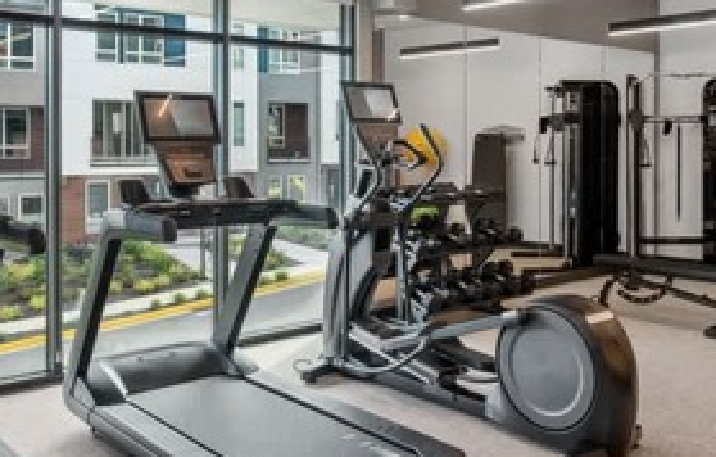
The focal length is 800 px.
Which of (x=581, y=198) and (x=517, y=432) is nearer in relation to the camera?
(x=517, y=432)

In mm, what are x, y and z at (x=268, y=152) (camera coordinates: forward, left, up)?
(6472, 712, 625)

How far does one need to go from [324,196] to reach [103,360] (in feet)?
9.57

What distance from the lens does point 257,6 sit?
613 cm

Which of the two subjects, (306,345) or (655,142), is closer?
(306,345)

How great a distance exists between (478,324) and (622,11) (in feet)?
20.9

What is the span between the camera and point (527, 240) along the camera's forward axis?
26.4ft

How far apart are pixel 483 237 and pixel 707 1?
5.84m

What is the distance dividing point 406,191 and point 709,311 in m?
3.57

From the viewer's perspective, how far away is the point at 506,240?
524 cm

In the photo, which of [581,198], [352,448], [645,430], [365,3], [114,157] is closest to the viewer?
[352,448]

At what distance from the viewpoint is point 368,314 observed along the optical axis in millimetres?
5310

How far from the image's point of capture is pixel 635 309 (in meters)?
7.17

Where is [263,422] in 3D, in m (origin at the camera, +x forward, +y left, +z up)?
(3.89, 0.44, -0.90)

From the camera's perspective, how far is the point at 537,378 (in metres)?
4.00

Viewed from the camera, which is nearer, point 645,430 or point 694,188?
point 645,430

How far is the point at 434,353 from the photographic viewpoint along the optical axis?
4886 mm

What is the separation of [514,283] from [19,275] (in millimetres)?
3191

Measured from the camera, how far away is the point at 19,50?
202 inches

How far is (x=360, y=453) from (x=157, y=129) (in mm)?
1907

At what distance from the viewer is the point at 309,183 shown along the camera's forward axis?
6810 mm

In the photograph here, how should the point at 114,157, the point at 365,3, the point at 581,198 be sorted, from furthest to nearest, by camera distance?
the point at 581,198
the point at 365,3
the point at 114,157

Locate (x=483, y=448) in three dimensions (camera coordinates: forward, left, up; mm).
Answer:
(4057, -637, -1084)
